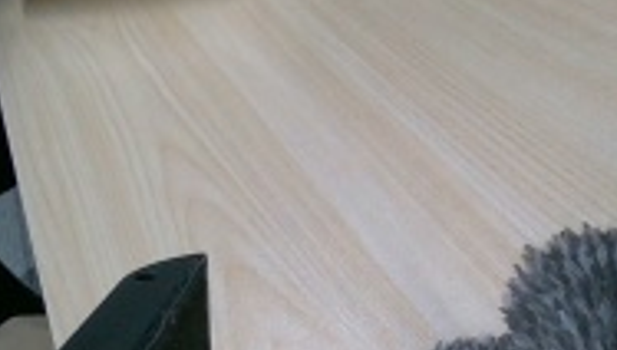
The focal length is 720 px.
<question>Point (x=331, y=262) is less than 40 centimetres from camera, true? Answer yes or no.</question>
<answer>yes</answer>
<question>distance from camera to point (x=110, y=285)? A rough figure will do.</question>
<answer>~25 centimetres</answer>
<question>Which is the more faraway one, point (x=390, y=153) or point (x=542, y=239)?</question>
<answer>point (x=390, y=153)</answer>
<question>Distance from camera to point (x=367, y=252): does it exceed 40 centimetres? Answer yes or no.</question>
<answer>no</answer>
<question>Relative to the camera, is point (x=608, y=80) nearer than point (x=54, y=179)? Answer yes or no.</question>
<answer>yes</answer>
